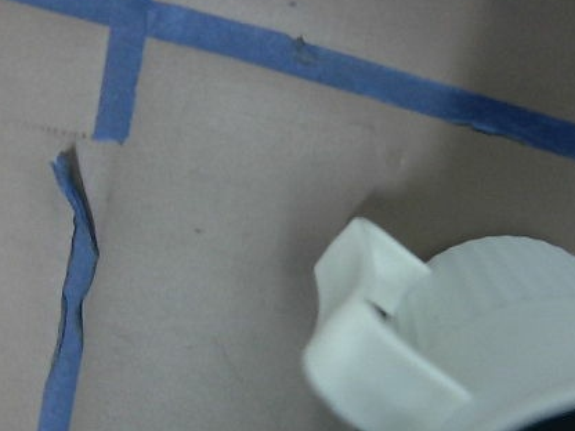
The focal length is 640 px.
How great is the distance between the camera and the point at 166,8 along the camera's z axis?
7.13 inches

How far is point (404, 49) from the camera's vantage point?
17.8cm

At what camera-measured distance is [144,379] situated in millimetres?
216

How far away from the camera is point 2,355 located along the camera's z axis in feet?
0.715

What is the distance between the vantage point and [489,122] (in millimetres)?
182

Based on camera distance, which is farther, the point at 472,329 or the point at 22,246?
the point at 22,246

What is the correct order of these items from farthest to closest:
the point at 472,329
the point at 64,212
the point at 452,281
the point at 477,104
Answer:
the point at 64,212 > the point at 477,104 > the point at 452,281 > the point at 472,329

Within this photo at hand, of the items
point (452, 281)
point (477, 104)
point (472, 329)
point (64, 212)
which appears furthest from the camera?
point (64, 212)

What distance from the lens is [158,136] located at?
192 mm

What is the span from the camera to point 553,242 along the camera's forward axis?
190mm

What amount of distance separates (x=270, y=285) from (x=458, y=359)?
0.292 feet

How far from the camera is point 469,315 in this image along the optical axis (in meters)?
0.135

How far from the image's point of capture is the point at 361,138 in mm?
187

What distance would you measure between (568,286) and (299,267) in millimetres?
83

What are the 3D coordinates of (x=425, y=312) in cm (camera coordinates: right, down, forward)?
(3.3, 2.3, 15.0)

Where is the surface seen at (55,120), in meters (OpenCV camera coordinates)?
(-0.067, -0.027, 0.193)

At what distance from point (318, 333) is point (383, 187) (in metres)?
0.076

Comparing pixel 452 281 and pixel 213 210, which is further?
pixel 213 210

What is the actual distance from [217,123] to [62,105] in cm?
4.5

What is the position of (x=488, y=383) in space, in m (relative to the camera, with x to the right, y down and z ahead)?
(0.036, 0.030, 0.112)

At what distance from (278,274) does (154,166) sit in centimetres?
5.0

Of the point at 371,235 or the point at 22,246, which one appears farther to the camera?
the point at 22,246

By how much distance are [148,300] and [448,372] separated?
11.4cm
